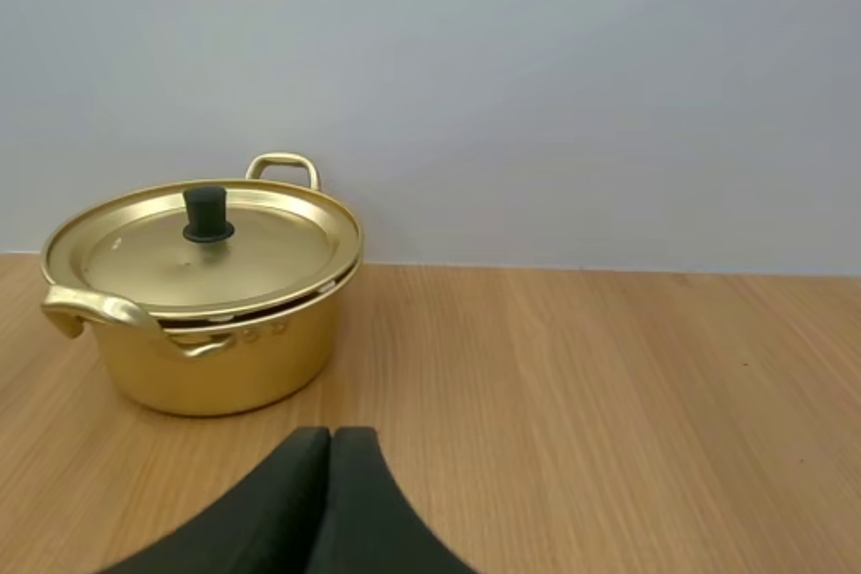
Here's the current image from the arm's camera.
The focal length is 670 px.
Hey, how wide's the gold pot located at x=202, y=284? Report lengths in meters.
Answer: about 0.150 meters
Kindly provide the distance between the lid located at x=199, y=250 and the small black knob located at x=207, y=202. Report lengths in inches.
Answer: about 1.0 inches
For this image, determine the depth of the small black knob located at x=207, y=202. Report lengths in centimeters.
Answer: about 34.4 centimeters
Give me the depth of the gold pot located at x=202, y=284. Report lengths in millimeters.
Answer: about 317 millimeters
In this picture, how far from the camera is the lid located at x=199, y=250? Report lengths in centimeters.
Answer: about 34.5 centimeters
